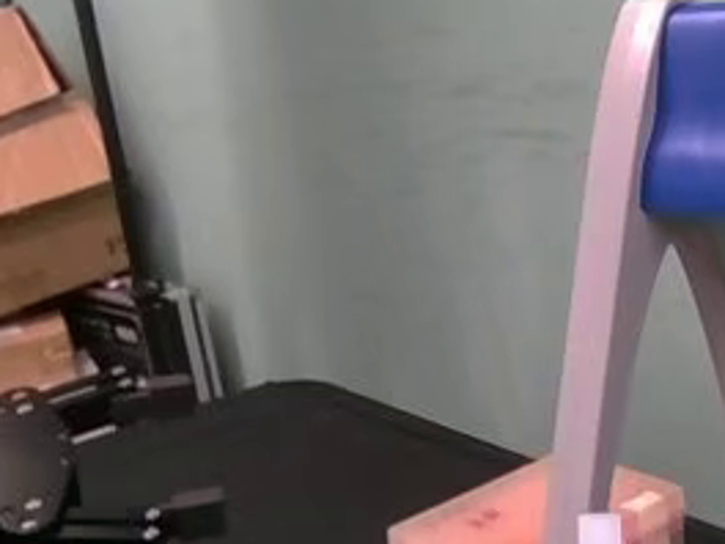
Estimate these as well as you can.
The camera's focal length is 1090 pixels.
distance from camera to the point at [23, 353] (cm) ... 171.5
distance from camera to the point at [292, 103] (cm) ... 139.5
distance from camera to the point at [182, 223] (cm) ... 181.2
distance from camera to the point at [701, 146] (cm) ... 33.8
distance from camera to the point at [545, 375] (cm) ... 109.0
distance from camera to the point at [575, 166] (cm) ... 97.6
